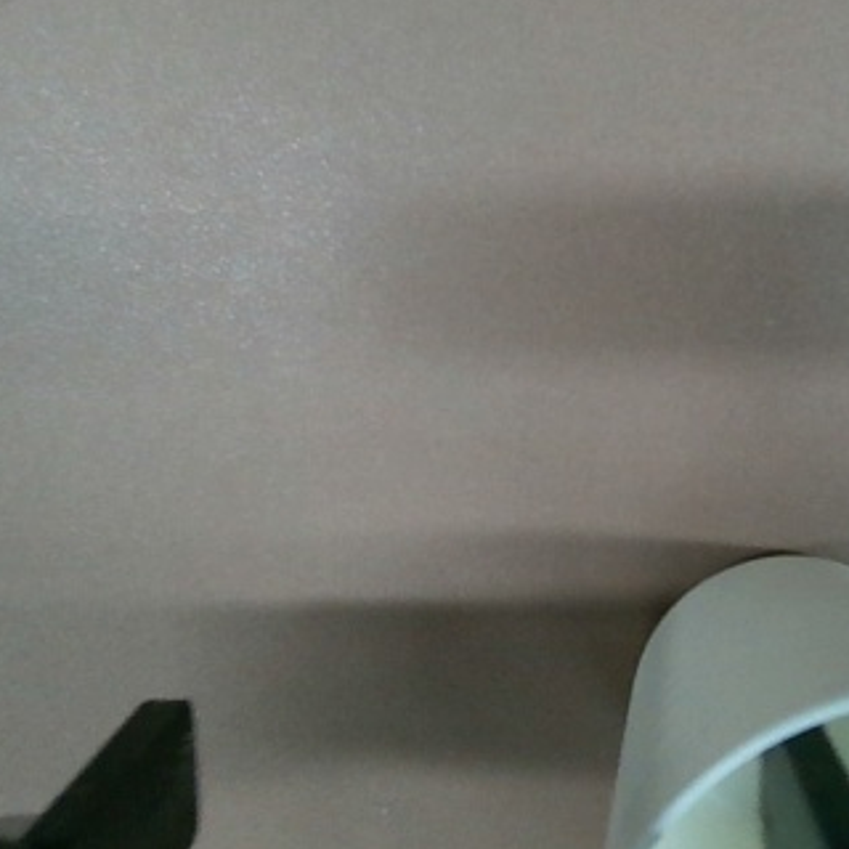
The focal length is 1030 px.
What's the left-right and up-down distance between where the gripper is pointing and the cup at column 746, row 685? 3.5 cm to the right / 2.8 cm up
